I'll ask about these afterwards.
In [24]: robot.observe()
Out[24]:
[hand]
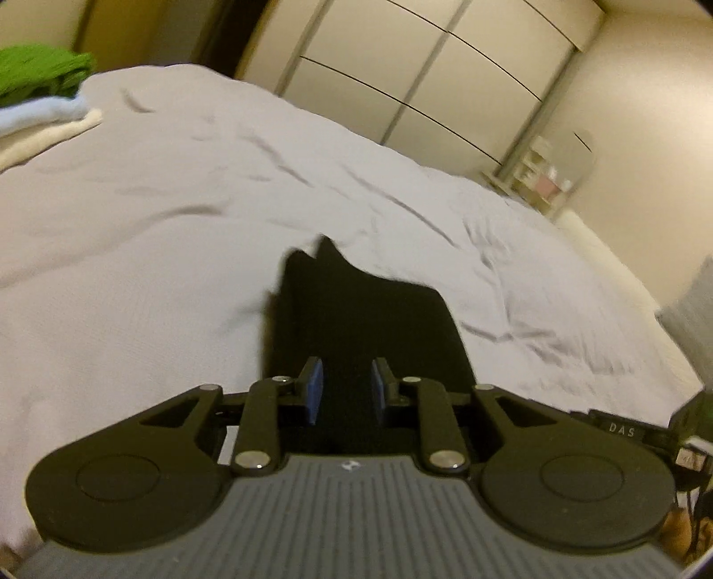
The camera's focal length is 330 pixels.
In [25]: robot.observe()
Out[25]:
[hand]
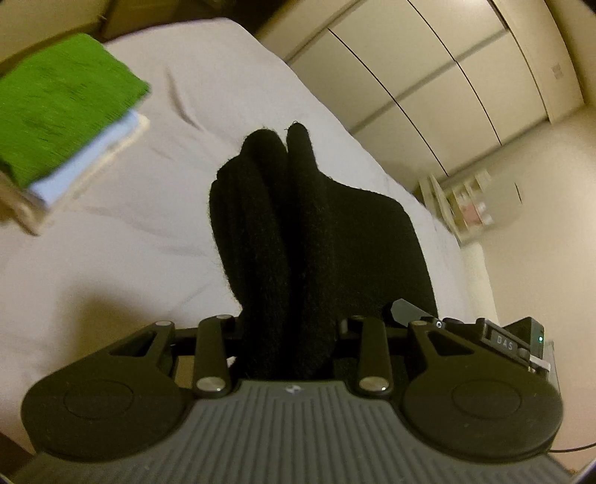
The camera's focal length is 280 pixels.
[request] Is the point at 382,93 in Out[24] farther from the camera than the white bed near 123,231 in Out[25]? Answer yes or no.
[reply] Yes
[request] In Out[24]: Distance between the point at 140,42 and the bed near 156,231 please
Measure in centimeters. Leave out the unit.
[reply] 226.7
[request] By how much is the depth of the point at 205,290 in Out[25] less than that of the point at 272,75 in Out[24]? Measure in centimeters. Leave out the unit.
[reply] 139.5
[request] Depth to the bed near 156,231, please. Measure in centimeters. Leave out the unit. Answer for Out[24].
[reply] 31.4
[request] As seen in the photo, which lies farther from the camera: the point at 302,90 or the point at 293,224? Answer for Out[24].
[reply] point at 302,90
